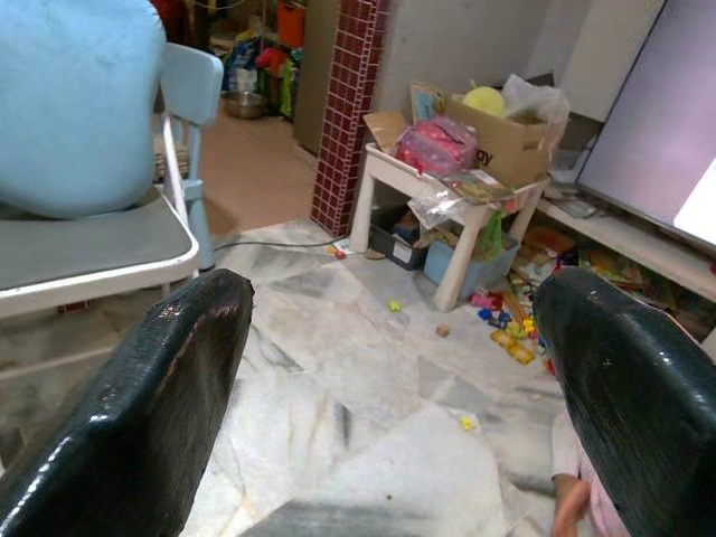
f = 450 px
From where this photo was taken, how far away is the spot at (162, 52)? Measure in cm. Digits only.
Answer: 90.8
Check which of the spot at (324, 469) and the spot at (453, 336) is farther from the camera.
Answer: spot at (453, 336)
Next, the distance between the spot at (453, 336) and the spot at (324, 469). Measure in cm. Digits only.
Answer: 59.6
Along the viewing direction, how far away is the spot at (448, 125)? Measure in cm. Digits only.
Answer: 138.0
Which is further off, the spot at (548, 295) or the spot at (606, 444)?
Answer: spot at (548, 295)
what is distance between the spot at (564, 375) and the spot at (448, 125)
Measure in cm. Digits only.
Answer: 138.1
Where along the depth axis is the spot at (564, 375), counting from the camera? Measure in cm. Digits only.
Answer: 8.9
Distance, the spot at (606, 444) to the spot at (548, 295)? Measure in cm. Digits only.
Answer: 3.1
